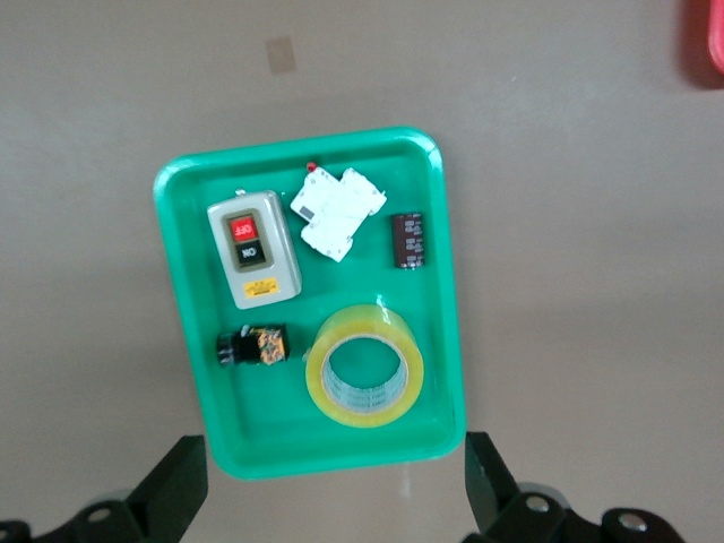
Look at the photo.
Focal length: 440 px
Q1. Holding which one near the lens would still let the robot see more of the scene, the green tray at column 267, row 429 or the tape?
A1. The tape

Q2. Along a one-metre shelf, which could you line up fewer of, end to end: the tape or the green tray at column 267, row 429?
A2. The green tray

